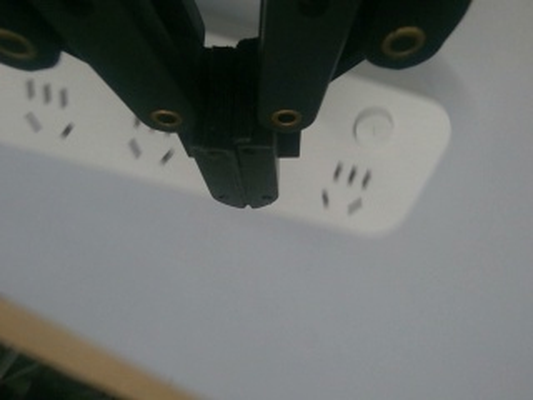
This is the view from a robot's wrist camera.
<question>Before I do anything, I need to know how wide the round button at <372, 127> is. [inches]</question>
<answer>0.5</answer>
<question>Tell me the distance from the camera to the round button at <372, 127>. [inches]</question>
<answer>5.1</answer>
